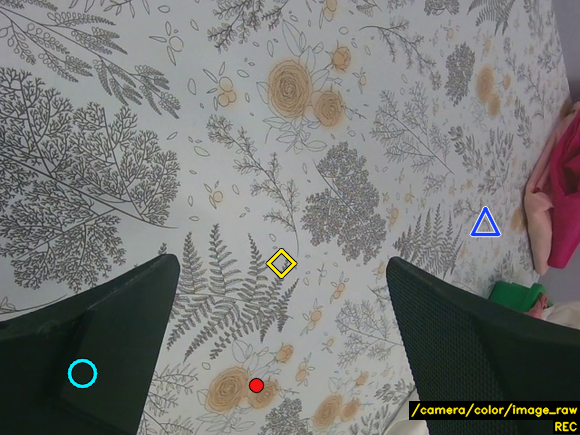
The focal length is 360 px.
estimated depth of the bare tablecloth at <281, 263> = 29 centimetres
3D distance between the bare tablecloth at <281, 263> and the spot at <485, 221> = 36 centimetres
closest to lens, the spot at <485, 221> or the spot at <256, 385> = the spot at <256, 385>
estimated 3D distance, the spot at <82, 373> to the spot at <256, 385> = 25 centimetres
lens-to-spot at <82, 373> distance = 8 centimetres
